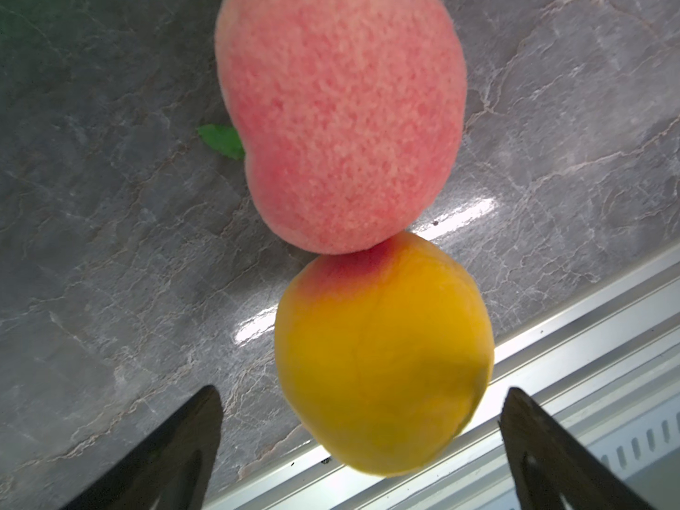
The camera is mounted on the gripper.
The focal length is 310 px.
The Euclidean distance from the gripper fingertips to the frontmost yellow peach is 3 cm.
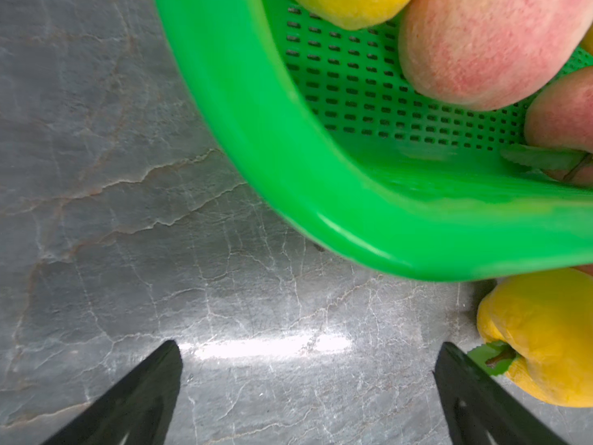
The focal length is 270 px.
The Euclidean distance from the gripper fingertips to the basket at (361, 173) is 7 cm.
